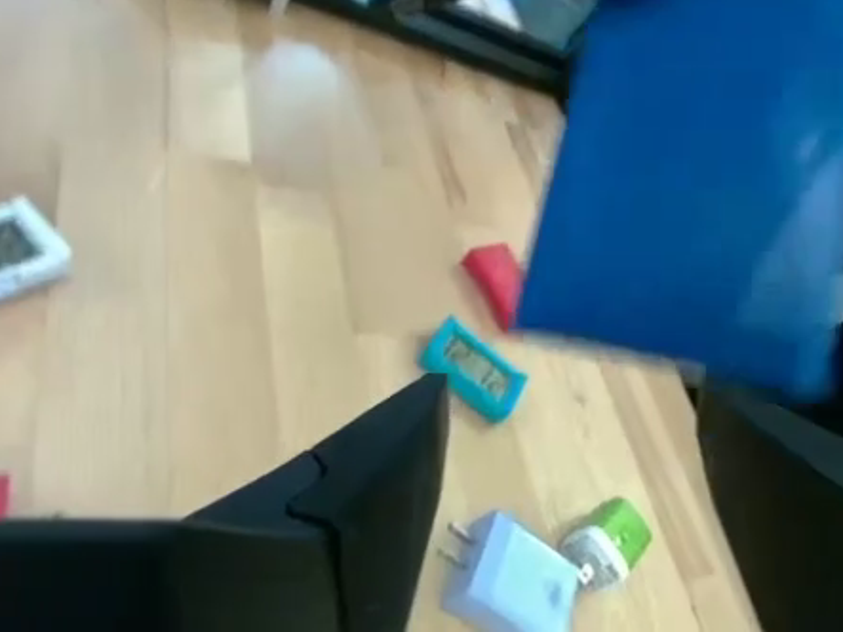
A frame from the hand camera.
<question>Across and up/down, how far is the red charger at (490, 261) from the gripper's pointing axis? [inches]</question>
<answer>1.1 left; 2.7 down</answer>
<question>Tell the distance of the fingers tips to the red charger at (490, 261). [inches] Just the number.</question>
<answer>12.6</answer>
